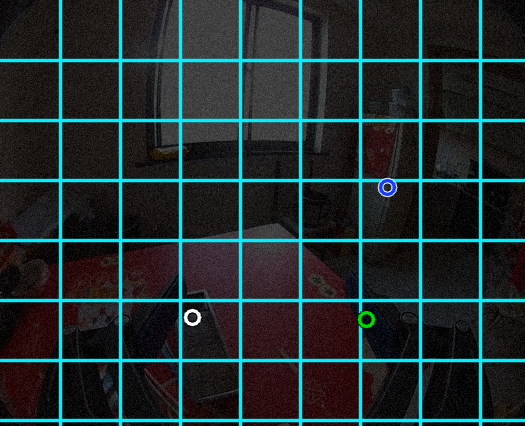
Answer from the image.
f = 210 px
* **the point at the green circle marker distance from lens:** 8 centimeters
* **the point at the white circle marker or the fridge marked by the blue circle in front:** the point at the white circle marker
